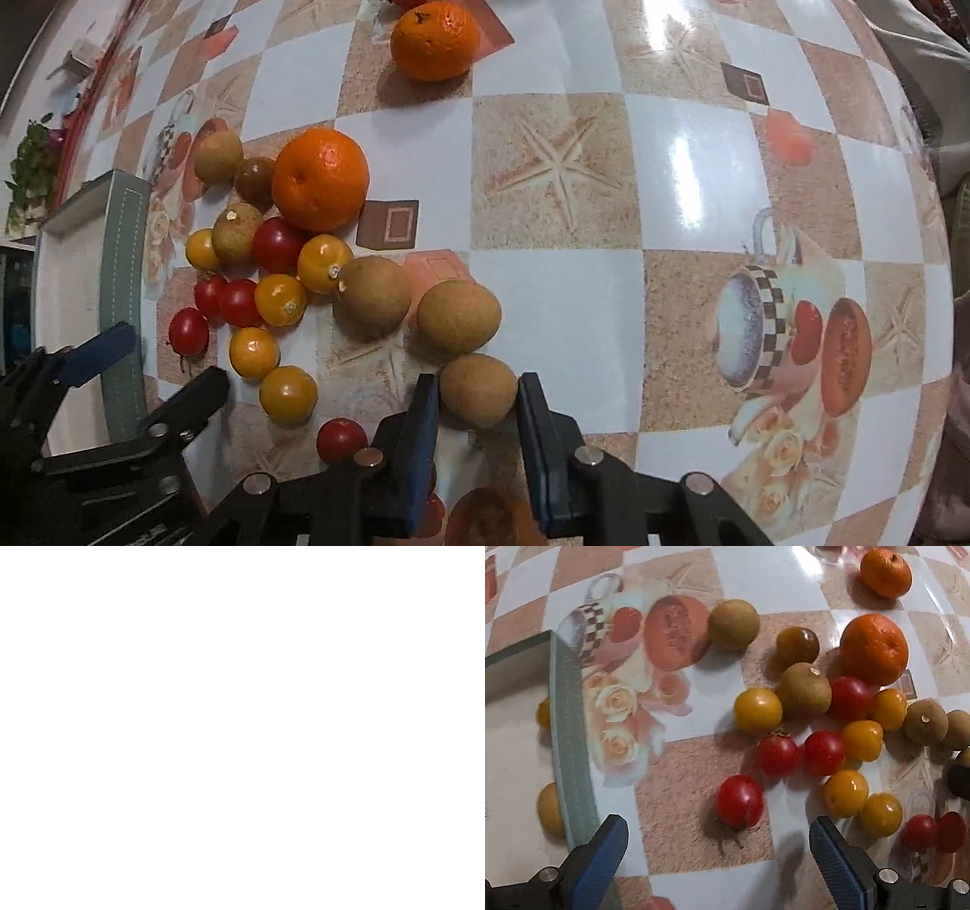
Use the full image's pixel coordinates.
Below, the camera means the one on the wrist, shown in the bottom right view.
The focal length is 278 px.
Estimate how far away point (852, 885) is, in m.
0.067
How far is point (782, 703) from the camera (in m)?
0.122
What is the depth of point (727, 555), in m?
0.157
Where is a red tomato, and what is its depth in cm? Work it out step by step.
Location: (740, 800)
Edge pixels: (734, 775), (743, 829)
Apparent span = √((743 − 734)² + (829 − 775)²) = 55 px
Real span ≈ 2.4 cm
Depth = focal length × real span ÷ apparent span = 278 × 2.4 ÷ 55 = 12.1 cm
